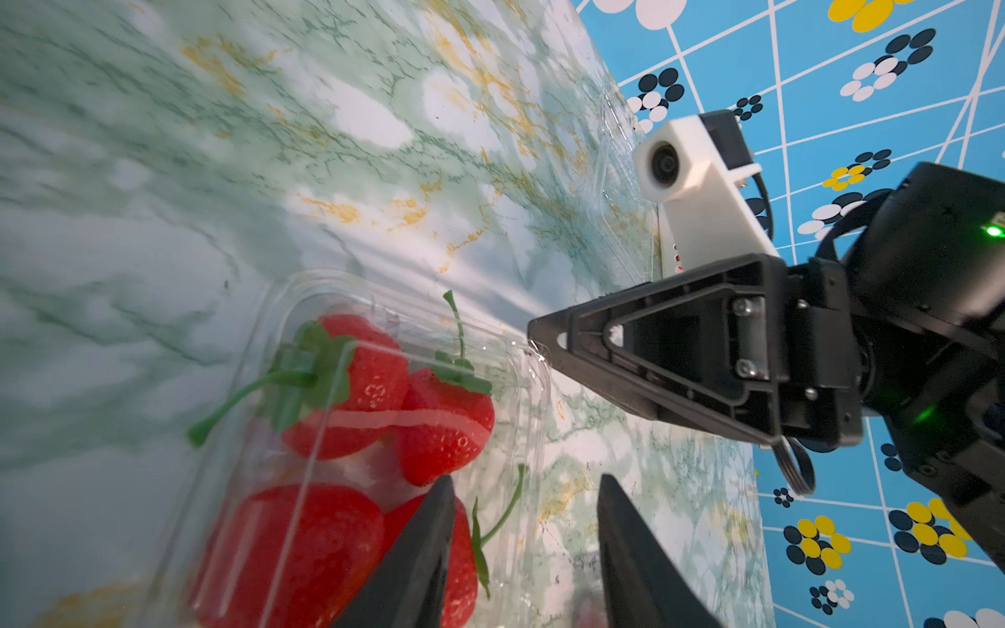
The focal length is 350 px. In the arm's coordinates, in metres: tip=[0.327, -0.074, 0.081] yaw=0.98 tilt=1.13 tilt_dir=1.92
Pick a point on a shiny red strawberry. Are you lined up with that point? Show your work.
Shiny red strawberry: at (378, 369)
Where the gripper would land if lowered vertically: (382, 476)
Gap right in the image ≈ -0.016 m
Gap up in the image ≈ 0.035 m
Image right, in the arm's axes = (cos(yaw), sin(yaw)) = (cos(0.98), sin(0.98)) = (0.557, 0.830)
Image up, in the arm's axes = (-sin(yaw), cos(yaw)) = (-0.830, 0.557)
Move = gap right * image right + gap up * image up = -0.016 * (0.557, 0.830) + 0.035 * (-0.830, 0.557) = (-0.038, 0.006) m
Target = tip + move = (0.327, -0.074) + (-0.038, 0.006) = (0.289, -0.068) m
Length of the move = sqrt((-0.038)^2 + 0.006^2) = 0.038 m
Lined up (within 0.02 m)? 0.038 >= 0.02, so no
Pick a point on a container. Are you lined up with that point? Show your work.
Container: at (200, 590)
Where the gripper would land if lowered vertically: (382, 476)
Gap right in the image ≈ -0.048 m
Gap up in the image ≈ -0.021 m
Image right, in the arm's axes = (cos(yaw), sin(yaw)) = (cos(0.98), sin(0.98)) = (0.557, 0.830)
Image up, in the arm's axes = (-sin(yaw), cos(yaw)) = (-0.830, 0.557)
Move = gap right * image right + gap up * image up = -0.048 * (0.557, 0.830) + (-0.021) * (-0.830, 0.557) = (-0.009, -0.052) m
Target = tip + move = (0.327, -0.074) + (-0.009, -0.052) = (0.318, -0.126) m
Length of the move = sqrt((-0.009)^2 + (-0.052)^2) = 0.053 m
Lined up (within 0.02 m)? 0.053 >= 0.02, so no
